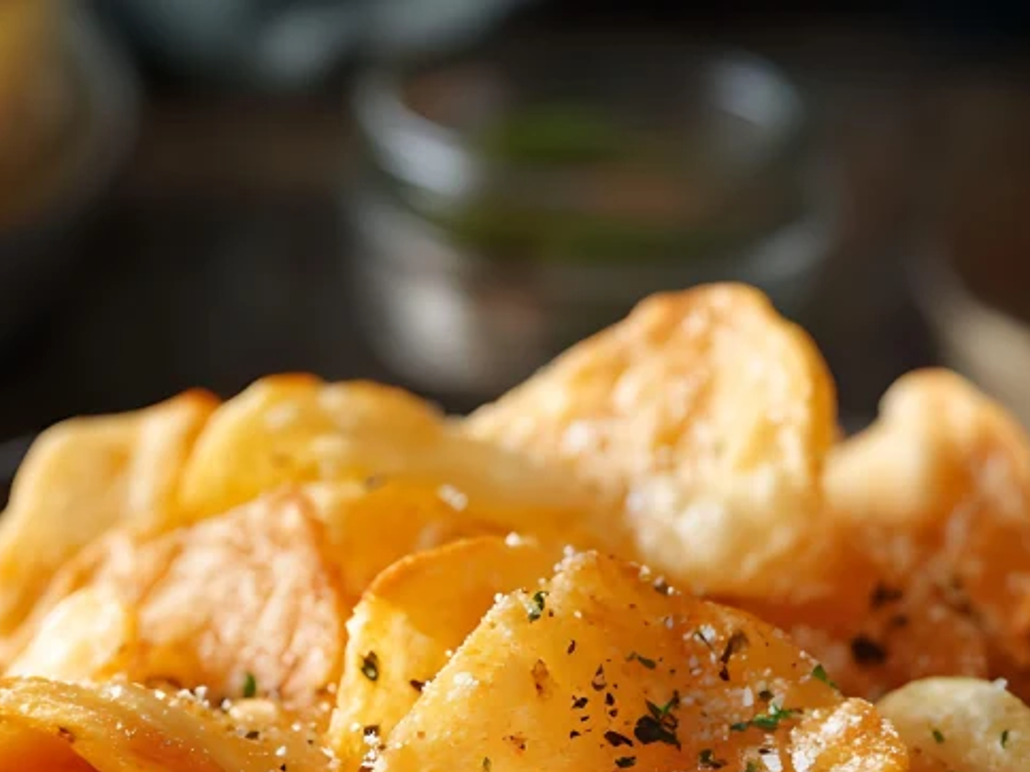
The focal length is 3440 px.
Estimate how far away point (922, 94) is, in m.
0.74
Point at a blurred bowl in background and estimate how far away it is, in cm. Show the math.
Location: (571, 198)
Edge pixels: (354, 241), (818, 147)
Size in pixels = sqrt((818 - 354)^2 + (241 - 147)^2) = 473 px
Real size ≈ 8.2 cm
Depth = focal length * real size / size in pixels = 3440 * 8.2 / 473 = 59.6 cm
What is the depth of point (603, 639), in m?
0.35
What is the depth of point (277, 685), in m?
0.37
